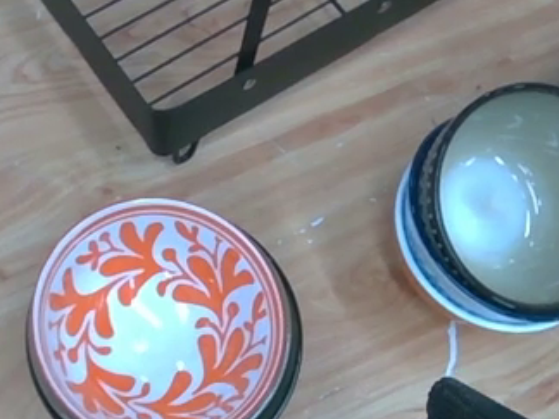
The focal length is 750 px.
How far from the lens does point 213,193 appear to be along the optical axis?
0.447m

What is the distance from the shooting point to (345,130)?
47.9cm

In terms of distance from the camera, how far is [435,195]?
0.363m

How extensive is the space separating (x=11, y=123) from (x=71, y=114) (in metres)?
0.036

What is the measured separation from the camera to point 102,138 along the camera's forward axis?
44.9 cm

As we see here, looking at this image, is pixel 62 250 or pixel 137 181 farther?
pixel 137 181

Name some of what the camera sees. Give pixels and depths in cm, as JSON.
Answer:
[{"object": "red-and-white floral bowl", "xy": [164, 330], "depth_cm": 36.9}]

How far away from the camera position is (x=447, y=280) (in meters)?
0.363

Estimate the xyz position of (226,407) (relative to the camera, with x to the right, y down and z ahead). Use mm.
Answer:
(-24, 90, 331)

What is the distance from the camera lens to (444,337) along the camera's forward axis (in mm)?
437

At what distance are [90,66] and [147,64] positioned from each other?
0.035 meters

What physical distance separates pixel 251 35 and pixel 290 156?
0.103 m

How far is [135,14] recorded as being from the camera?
0.487 metres

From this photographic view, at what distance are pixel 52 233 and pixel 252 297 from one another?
137 millimetres

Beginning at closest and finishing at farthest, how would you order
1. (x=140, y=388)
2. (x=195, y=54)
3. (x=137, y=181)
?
(x=140, y=388)
(x=137, y=181)
(x=195, y=54)

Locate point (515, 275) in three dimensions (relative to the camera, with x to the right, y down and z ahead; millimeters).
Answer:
(122, 35, 403)

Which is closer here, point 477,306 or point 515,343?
point 477,306

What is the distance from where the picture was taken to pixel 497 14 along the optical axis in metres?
0.534
